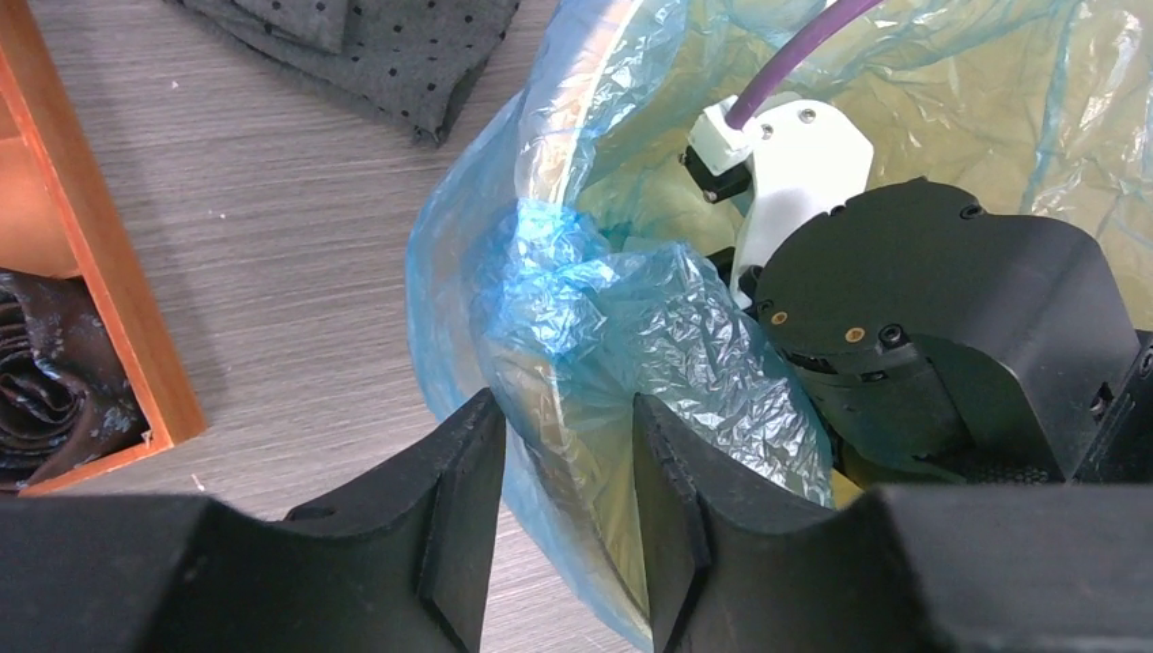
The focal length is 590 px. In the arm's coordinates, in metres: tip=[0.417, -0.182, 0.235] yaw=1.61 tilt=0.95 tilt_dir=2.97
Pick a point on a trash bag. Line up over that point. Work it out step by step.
Trash bag: at (574, 312)
Going straight down, the gripper lands at: (566, 400)
Gap right in the picture ≈ -0.006 m
Gap up in the picture ≈ 0.020 m
Picture right, in the arm's axes = (cos(yaw), sin(yaw)) = (cos(1.61), sin(1.61)) = (-0.039, 0.999)
Picture up, in the arm's axes = (-sin(yaw), cos(yaw)) = (-0.999, -0.039)
Move = gap right · picture right + gap up · picture up = -0.006 · (-0.039, 0.999) + 0.020 · (-0.999, -0.039) = (-0.020, -0.007) m
Goal = tip + move = (0.417, -0.182) + (-0.020, -0.007) = (0.397, -0.189) m
Length of the move = √((-0.020)² + (-0.007)²) = 0.021 m
Already lined up (within 0.02 m)? 0.021 ≥ 0.02, so no
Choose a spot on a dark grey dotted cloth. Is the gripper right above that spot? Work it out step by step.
Dark grey dotted cloth: at (390, 55)
Going straight down, the gripper lands at: (566, 400)
Gap right in the picture ≈ -0.048 m
Gap up in the picture ≈ 0.169 m
Picture right, in the arm's axes = (cos(yaw), sin(yaw)) = (cos(1.61), sin(1.61)) = (-0.039, 0.999)
Picture up, in the arm's axes = (-sin(yaw), cos(yaw)) = (-0.999, -0.039)
Move = gap right · picture right + gap up · picture up = -0.048 · (-0.039, 0.999) + 0.169 · (-0.999, -0.039) = (-0.167, -0.055) m
Goal = tip + move = (0.417, -0.182) + (-0.167, -0.055) = (0.250, -0.237) m
Length of the move = √((-0.167)² + (-0.055)²) = 0.176 m
Lined up (within 0.02 m)? 0.176 ≥ 0.02, so no
